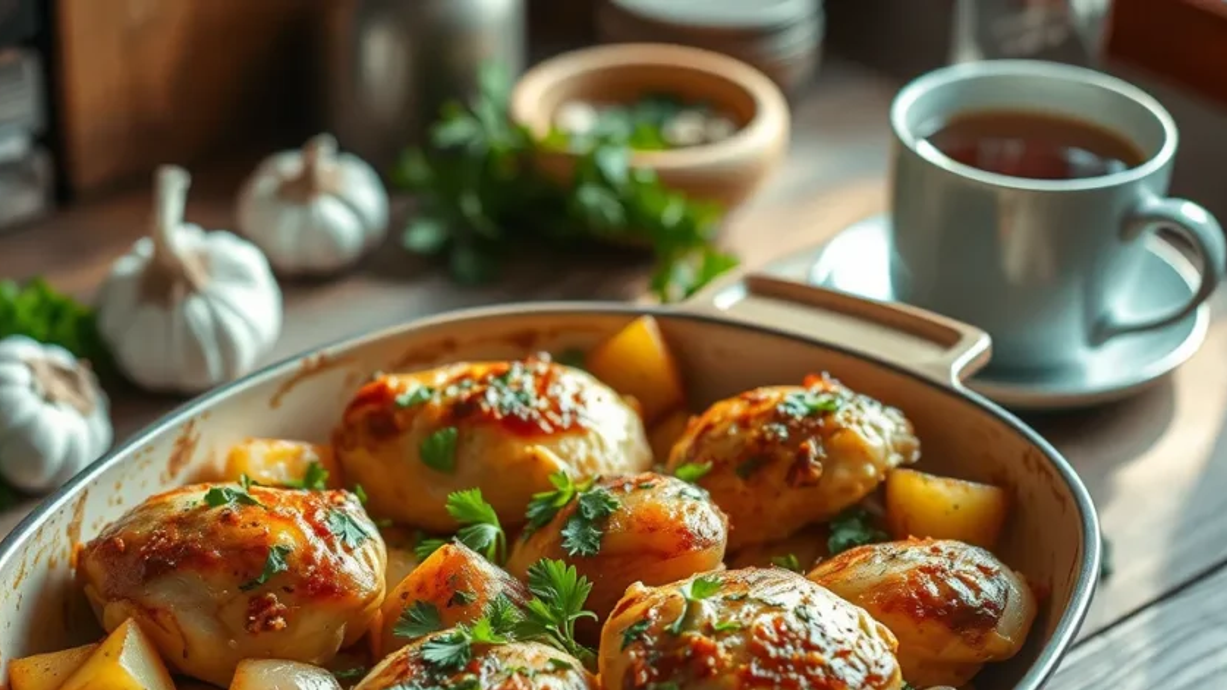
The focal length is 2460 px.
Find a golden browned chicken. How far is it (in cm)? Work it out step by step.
Location: (483, 435)
Endpoints: (339, 450), (639, 421)
Apparent size = √((639 - 339)² + (450 - 421)²) = 301 px
True size ≈ 9.4 cm
Distance = focal length · true size / apparent size = 2460 · 9.4 / 301 = 76.8 cm
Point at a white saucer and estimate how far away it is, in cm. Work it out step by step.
Location: (1051, 384)
Endpoints: (811, 270), (1192, 355)
Apparent size = √((1192 - 811)² + (355 - 270)²) = 390 px
True size ≈ 14.6 cm
Distance = focal length · true size / apparent size = 2460 · 14.6 / 390 = 92.1 cm
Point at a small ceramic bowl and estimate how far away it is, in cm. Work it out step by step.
Location: (680, 81)
Endpoints: (522, 78), (786, 141)
Apparent size = √((786 - 522)² + (141 - 78)²) = 271 px
True size ≈ 11.7 cm
Distance = focal length · true size / apparent size = 2460 · 11.7 / 271 = 106.2 cm
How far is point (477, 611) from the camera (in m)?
0.712
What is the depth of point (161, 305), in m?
0.917
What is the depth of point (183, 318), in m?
0.913
